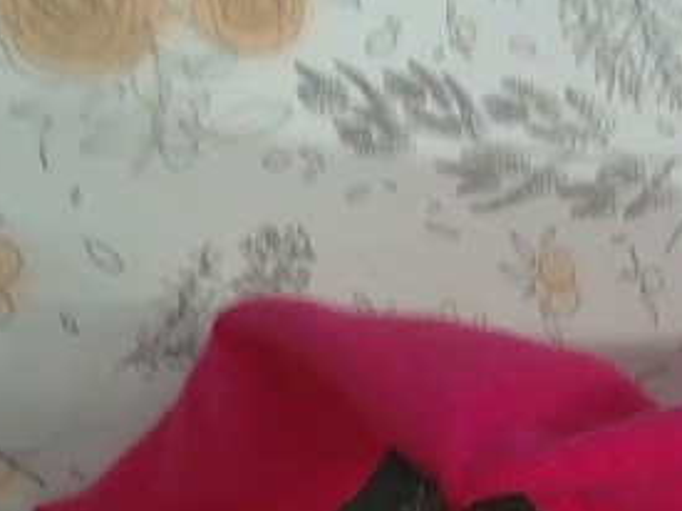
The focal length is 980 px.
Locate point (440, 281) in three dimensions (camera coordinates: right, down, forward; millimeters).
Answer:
(26, 7, 251)

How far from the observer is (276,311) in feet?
0.76

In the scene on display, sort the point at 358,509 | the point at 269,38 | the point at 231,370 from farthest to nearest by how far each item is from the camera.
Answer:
1. the point at 269,38
2. the point at 231,370
3. the point at 358,509

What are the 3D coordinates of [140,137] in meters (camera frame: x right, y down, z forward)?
(-0.047, -0.028, 0.240)

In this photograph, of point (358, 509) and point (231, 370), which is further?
point (231, 370)

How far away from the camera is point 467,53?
261mm

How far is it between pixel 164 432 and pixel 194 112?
77mm

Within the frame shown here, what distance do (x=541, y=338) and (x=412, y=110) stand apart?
69 mm

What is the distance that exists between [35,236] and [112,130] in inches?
1.21

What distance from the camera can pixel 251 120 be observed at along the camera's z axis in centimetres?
24.6

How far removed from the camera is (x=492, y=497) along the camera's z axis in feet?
0.35

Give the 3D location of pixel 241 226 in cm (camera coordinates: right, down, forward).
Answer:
(-2.3, -0.7, 24.2)

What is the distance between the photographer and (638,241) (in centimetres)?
26.4

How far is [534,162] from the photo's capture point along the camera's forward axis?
0.26 meters

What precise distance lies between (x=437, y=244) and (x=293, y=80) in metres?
0.06

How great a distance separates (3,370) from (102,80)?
0.234 feet

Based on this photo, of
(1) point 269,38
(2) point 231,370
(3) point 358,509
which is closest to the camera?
(3) point 358,509

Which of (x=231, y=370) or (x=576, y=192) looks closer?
(x=231, y=370)

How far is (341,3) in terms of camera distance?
0.839ft

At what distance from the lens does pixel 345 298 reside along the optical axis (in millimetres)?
244

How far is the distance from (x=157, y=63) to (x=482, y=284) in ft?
0.32

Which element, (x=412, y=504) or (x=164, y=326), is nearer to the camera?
(x=412, y=504)

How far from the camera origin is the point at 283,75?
250 millimetres
